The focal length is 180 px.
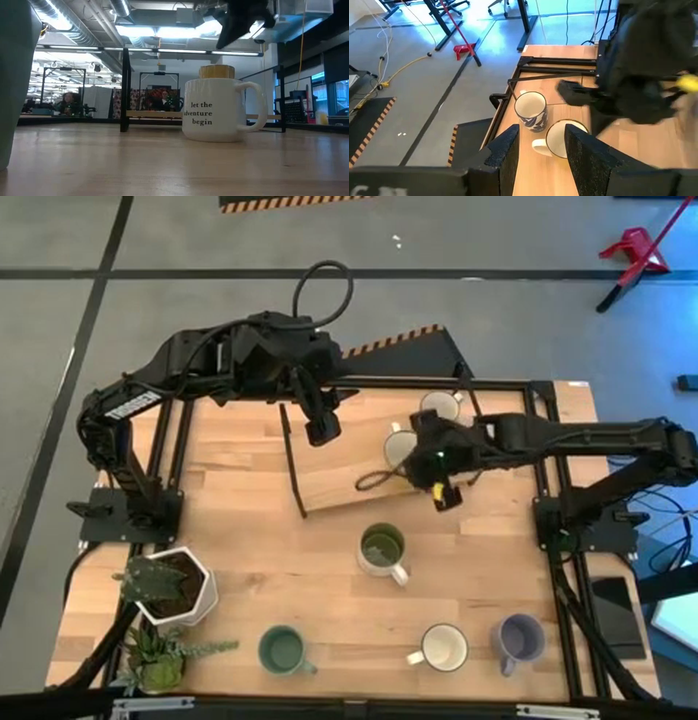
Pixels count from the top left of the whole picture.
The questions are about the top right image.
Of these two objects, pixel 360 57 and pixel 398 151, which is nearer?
pixel 398 151

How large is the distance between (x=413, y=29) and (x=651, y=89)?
12.877ft

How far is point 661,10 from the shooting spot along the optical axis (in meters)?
0.16

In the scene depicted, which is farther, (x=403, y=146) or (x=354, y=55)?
(x=354, y=55)

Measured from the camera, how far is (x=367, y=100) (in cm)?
224.6

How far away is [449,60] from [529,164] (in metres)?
2.31

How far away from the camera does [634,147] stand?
0.49 metres

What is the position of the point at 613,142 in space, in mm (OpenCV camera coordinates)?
(255, 125, 508)

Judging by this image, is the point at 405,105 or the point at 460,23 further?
the point at 460,23

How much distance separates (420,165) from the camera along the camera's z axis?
1.56 meters

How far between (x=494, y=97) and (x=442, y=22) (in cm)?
257.7

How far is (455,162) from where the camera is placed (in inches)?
58.38

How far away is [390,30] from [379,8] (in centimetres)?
95.7

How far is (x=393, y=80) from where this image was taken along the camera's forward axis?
240.0cm

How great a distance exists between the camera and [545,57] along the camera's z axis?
0.76 metres

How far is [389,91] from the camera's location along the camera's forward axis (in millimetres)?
2274

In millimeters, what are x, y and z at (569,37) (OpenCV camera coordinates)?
(531, -757, 2128)
